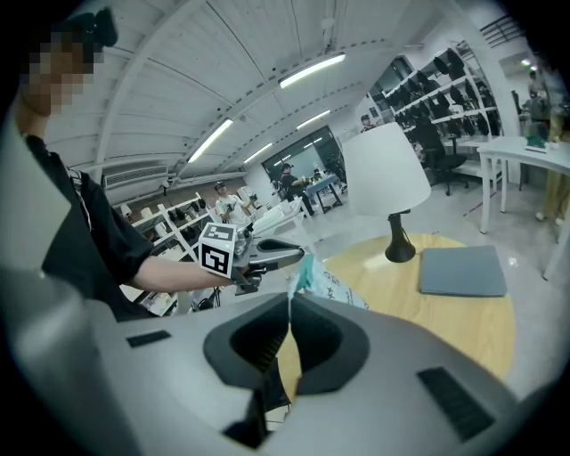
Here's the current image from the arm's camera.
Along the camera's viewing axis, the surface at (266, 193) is 4.87 meters out.
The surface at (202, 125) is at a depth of 1.95 meters.
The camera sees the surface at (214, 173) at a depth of 4.17 meters.
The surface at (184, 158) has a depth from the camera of 2.44 meters.
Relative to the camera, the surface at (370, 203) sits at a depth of 0.27 meters.
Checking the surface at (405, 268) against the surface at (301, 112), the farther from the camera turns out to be the surface at (301, 112).
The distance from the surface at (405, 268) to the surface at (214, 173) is 5.31 meters.
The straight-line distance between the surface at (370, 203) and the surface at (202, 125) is 3.16 meters.
